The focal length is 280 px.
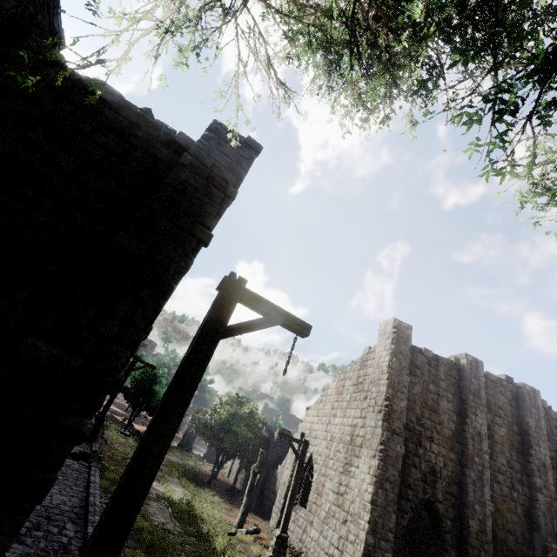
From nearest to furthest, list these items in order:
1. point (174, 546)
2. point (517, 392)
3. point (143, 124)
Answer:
1. point (143, 124)
2. point (174, 546)
3. point (517, 392)

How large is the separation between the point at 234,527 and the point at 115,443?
1826 centimetres

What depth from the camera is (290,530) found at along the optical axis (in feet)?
55.9

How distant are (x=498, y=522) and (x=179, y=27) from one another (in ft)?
69.7

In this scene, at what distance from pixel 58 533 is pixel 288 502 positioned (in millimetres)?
9189

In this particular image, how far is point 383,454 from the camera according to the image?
12.8m

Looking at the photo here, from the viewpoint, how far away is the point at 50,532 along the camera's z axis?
19.4ft

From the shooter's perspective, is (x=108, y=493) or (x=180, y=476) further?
(x=180, y=476)

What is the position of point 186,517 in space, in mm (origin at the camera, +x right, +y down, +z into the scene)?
(-4366, 11359, 13242)

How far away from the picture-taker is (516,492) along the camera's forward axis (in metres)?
14.4

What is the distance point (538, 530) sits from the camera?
13.6 meters

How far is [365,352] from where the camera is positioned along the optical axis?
59.1 feet

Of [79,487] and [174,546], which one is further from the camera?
[174,546]

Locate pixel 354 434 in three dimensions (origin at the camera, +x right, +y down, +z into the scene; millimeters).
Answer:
(4217, 8651, 15422)

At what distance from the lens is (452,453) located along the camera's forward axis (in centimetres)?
1419

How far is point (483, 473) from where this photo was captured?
45.3 ft

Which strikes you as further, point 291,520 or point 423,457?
point 291,520

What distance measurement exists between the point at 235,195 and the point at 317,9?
3.98 meters

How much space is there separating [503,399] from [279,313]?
19.4 metres

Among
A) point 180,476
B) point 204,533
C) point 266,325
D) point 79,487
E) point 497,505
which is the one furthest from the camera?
point 180,476

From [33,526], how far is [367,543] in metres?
11.5

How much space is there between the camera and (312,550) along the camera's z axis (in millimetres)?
14367

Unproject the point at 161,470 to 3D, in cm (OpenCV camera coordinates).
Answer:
(-954, 1563, 2269)
